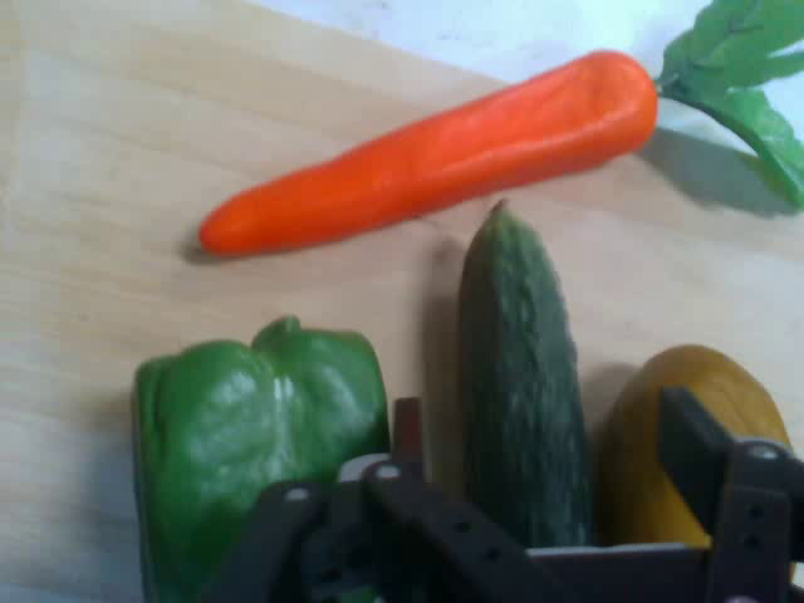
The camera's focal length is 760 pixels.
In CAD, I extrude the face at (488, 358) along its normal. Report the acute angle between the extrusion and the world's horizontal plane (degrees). 21
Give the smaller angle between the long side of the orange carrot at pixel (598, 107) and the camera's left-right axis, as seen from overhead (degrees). 21
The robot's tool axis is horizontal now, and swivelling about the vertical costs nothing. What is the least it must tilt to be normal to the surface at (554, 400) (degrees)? 82
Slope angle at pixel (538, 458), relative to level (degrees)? 14
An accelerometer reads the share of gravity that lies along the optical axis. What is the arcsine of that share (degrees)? 68
